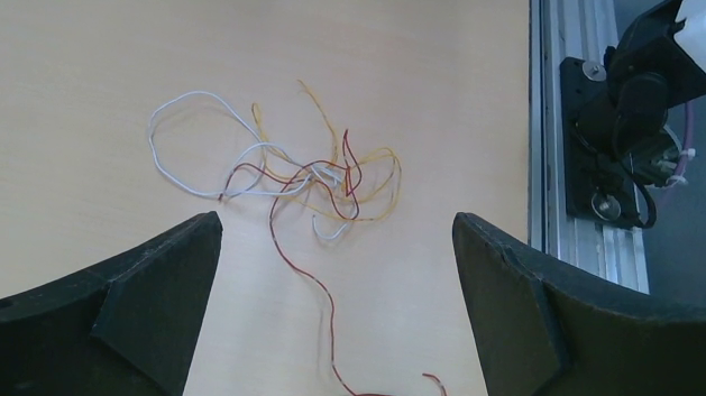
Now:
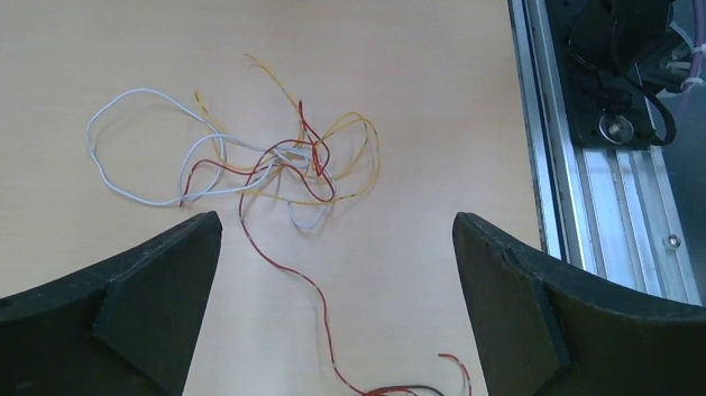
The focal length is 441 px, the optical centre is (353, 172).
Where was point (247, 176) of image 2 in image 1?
[283, 184]
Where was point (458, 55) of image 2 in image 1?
[480, 117]
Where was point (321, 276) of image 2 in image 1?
[332, 285]
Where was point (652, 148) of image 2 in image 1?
[634, 229]
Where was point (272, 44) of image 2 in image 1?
[321, 76]
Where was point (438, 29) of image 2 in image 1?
[466, 92]
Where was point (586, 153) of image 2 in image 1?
[577, 223]
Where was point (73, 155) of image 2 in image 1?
[133, 136]
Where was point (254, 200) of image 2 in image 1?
[285, 205]
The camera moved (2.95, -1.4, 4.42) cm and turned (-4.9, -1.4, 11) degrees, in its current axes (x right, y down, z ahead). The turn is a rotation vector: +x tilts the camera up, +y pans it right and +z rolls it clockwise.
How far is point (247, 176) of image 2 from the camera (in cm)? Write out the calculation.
Match in image 1: (283, 184)
Lens distortion: small
Without the rotation = (283, 184) rotated by (4.9, 1.4, -11) degrees = (294, 159)
Parallax in x = 294 - 247 = 47 px
Pixels from centre = 294 - 353 = -59 px
Depth = (focal length * move right - pixels from centre * move ahead) / parallax = (441 * 2.95 - (-59) * 4.42) / 47 = (1300.95 - (-260.78)) / 47 = 1561.73 / 47 = 33.2 cm
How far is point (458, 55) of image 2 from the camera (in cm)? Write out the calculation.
Match in image 1: (480, 117)
Lens distortion: small
Without the rotation = (480, 117) rotated by (4.9, 1.4, -11) degrees = (477, 53)
Parallax in x = 477 - 458 = 19 px
Pixels from centre = 477 - 353 = 124 px
Depth = (focal length * move right - pixels from centre * move ahead) / parallax = (441 * 2.95 - 124 * 4.42) / 19 = (1300.95 - 548.08) / 19 = 752.87 / 19 = 39.6 cm
